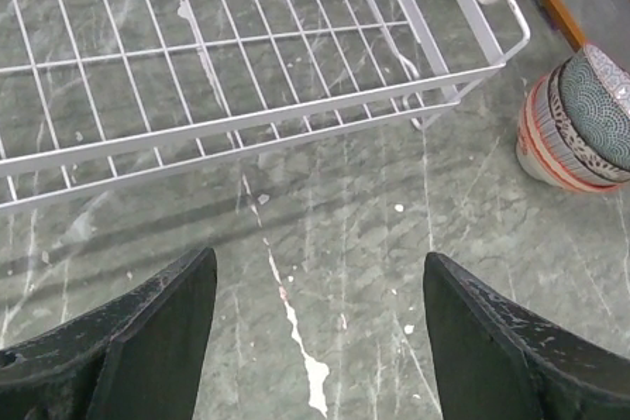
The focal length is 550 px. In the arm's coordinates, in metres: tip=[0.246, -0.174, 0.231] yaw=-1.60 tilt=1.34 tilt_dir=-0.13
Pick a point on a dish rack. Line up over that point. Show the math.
Dish rack: at (105, 20)
Spot straight below the gripper: (182, 367)
Error right in the image ≈ -0.086 m
Error up in the image ≈ 0.235 m
Image right, in the arm's axes = (cos(yaw), sin(yaw)) = (cos(-1.60), sin(-1.60)) = (-0.029, -1.000)
Image up, in the arm's axes = (-sin(yaw), cos(yaw)) = (1.000, -0.029)
Move = error right × image right + error up × image up = -0.086 × (-0.029, -1.000) + 0.235 × (1.000, -0.029) = (0.237, 0.079) m
Goal = tip + move = (0.246, -0.174) + (0.237, 0.079) = (0.483, -0.095) m
Length of the move = √(0.237² + 0.079²) = 0.250 m
Lined up already (within 0.02 m)? 0.250 ≥ 0.02, so no
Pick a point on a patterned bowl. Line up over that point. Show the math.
Patterned bowl: at (612, 112)
Spot straight below the gripper: (182, 367)
Error right in the image ≈ 0.262 m
Error up in the image ≈ 0.178 m
Image right, in the arm's axes = (cos(yaw), sin(yaw)) = (cos(-1.60), sin(-1.60)) = (-0.029, -1.000)
Image up, in the arm's axes = (-sin(yaw), cos(yaw)) = (1.000, -0.029)
Move = error right × image right + error up × image up = 0.262 × (-0.029, -1.000) + 0.178 × (1.000, -0.029) = (0.170, -0.267) m
Goal = tip + move = (0.246, -0.174) + (0.170, -0.267) = (0.416, -0.441) m
Length of the move = √(0.170² + (-0.267)²) = 0.317 m
Lined up already (within 0.02 m)? 0.317 ≥ 0.02, so no
